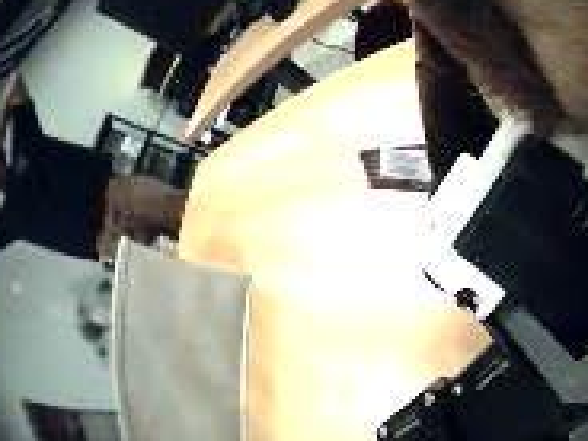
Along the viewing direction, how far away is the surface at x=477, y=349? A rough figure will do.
Roughly 10 centimeters from the viewpoint.

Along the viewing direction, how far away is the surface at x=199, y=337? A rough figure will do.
Roughly 26 centimeters from the viewpoint.

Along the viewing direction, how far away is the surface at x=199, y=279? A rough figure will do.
Roughly 27 centimeters from the viewpoint.

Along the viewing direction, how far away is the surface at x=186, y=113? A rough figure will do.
Roughly 277 centimeters from the viewpoint.

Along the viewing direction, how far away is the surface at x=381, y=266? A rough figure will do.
Roughly 17 centimeters from the viewpoint.

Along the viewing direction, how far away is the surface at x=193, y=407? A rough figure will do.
Roughly 23 centimeters from the viewpoint.

